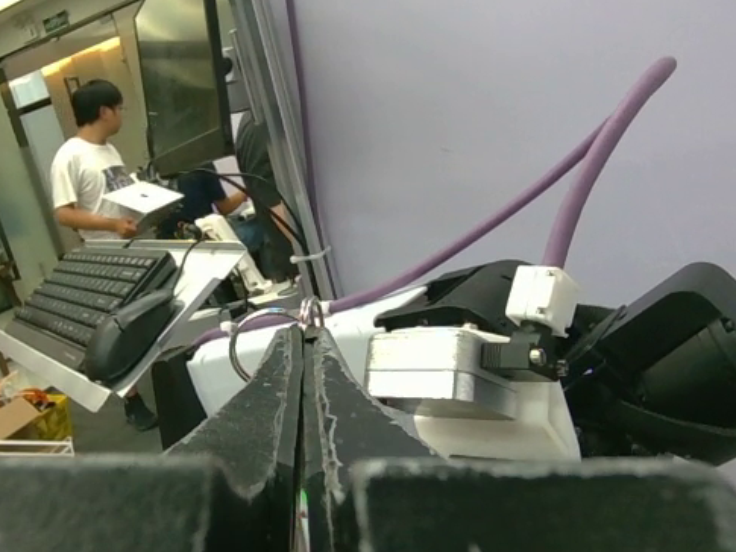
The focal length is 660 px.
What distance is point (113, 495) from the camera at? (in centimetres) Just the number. 3.2
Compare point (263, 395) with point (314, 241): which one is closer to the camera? point (263, 395)
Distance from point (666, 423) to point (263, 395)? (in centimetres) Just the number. 21.2
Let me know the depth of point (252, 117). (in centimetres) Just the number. 69.4
